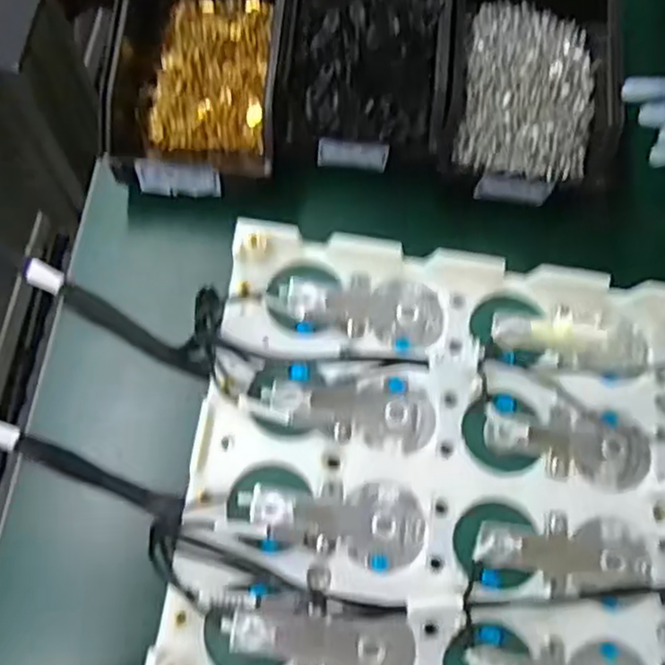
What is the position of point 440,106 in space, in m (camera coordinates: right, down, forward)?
(0.064, -0.134, 0.426)

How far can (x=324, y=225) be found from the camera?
0.493 meters

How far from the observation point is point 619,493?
0.282m

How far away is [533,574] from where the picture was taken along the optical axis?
0.269 metres

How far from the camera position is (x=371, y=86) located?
446 millimetres

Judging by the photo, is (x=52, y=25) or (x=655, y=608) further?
(x=52, y=25)

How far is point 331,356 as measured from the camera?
0.955ft

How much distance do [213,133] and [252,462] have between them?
266 millimetres

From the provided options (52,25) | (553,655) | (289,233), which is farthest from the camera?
(52,25)

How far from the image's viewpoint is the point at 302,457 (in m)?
0.276

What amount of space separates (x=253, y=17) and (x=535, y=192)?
0.231 metres

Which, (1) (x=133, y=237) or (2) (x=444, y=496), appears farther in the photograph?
(1) (x=133, y=237)

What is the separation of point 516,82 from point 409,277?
0.221 m

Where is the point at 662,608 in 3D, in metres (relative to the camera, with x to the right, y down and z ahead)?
(0.120, 0.100, 0.270)

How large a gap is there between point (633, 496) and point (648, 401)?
0.039 meters

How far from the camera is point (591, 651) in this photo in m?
0.264

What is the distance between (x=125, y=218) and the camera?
0.464m

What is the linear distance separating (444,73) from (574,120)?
93mm

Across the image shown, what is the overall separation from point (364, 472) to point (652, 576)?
111 mm

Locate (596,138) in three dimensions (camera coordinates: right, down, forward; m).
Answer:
(0.166, -0.123, 0.458)

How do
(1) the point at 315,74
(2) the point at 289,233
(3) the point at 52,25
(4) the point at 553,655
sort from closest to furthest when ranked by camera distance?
(4) the point at 553,655, (2) the point at 289,233, (1) the point at 315,74, (3) the point at 52,25

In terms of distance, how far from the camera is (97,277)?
456mm

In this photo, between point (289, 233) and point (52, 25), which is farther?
point (52, 25)
